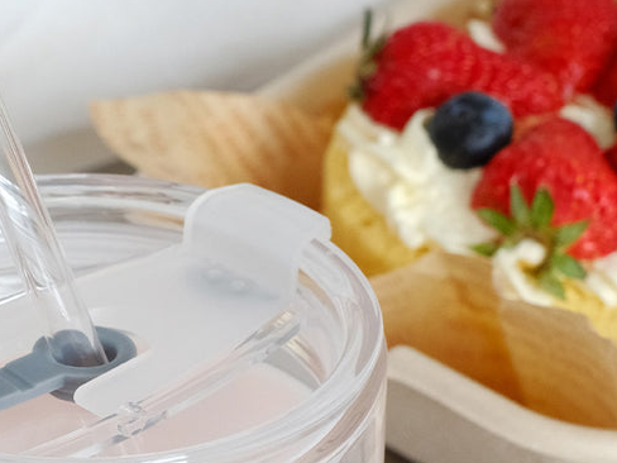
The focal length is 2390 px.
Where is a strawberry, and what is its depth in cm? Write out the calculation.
Pixel: (443, 74)
Opposite edges: (357, 71), (556, 84)
Size in pixels = √((556 - 357)² + (84 - 71)²) = 199 px
Real size ≈ 4.3 cm
Distance = focal length × real size / size in pixels = 2390 × 4.3 / 199 = 51.6 cm
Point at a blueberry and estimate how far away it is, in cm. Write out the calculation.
Pixel: (470, 129)
Opposite edges: (434, 144), (510, 113)
Size in pixels = √((510 - 434)² + (144 - 113)²) = 82 px
Real size ≈ 1.7 cm
Distance = focal length × real size / size in pixels = 2390 × 1.7 / 82 = 49.5 cm
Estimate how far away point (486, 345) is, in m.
0.45
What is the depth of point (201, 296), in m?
0.32
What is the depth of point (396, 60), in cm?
51.1
